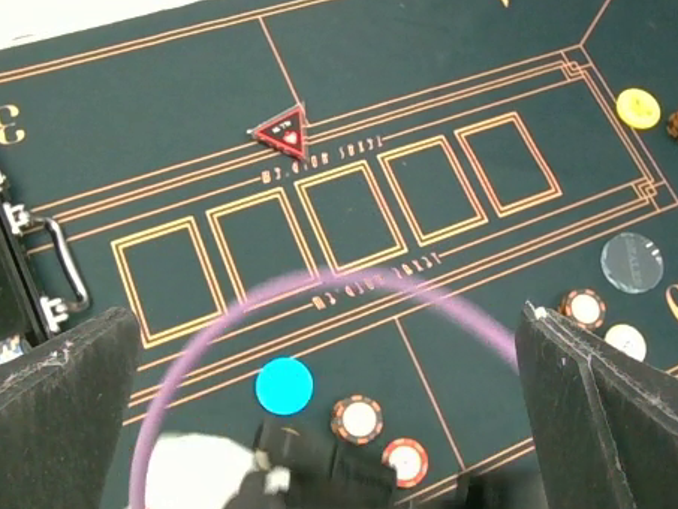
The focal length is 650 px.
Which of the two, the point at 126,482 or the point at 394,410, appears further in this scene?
the point at 394,410

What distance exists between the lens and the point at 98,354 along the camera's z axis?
12.6 cm

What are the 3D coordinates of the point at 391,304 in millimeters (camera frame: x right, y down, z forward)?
(50, 48, 620)

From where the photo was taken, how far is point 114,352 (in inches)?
5.29

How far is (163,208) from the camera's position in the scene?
2.072 ft

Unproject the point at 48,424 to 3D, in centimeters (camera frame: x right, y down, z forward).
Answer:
(-4.6, 2.7, 10.5)

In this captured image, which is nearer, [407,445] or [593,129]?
[407,445]

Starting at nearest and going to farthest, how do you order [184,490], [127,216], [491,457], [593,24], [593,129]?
[184,490] → [491,457] → [127,216] → [593,129] → [593,24]

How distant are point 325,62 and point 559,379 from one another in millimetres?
634

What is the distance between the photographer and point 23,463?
98mm

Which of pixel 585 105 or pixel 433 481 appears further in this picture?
pixel 585 105

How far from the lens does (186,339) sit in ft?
1.938

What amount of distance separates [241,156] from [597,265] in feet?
1.248

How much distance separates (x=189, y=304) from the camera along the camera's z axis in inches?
23.67

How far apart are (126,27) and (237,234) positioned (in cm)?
26.9

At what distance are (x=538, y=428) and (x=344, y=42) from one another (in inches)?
25.43

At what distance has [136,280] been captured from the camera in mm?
605

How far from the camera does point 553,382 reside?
12.4 centimetres

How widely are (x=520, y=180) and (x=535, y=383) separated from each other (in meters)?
0.575

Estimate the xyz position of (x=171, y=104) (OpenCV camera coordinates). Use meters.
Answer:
(-0.173, -0.155, 0.672)

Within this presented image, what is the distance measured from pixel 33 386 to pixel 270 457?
28.9 centimetres

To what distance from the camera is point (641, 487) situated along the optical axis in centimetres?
8.8

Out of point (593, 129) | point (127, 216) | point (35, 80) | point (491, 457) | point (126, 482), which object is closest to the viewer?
point (126, 482)
